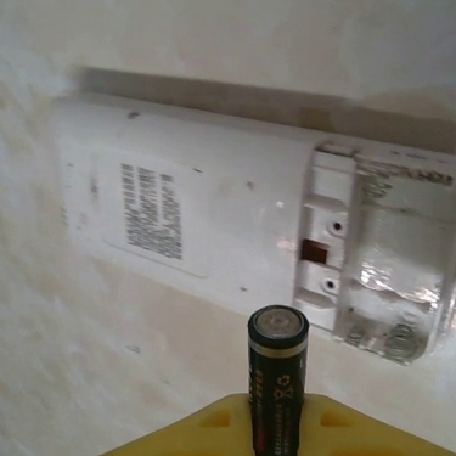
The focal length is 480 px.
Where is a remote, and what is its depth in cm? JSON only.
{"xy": [198, 204], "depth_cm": 12.6}
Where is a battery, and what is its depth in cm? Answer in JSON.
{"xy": [276, 388], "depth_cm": 7.9}
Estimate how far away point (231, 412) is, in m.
0.082
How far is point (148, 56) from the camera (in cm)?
14.0
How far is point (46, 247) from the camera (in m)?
0.197
